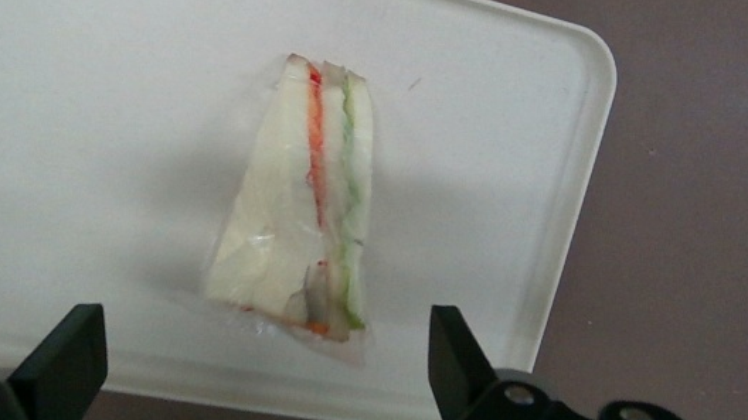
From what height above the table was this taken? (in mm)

It's 313 mm up.

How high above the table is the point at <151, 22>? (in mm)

Its height is 0 mm.

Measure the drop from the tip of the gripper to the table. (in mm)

I'd estimate 157 mm.

